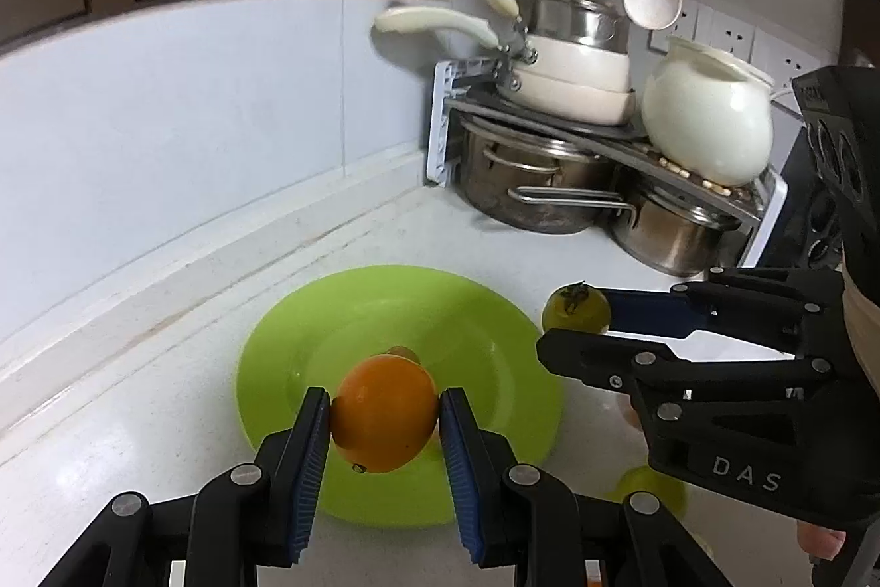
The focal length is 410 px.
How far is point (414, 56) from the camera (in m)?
0.421
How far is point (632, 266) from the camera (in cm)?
40.9
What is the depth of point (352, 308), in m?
0.327
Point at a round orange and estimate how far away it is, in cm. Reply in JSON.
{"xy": [383, 412], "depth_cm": 11.1}
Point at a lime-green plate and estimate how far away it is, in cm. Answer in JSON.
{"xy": [472, 340], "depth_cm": 30.9}
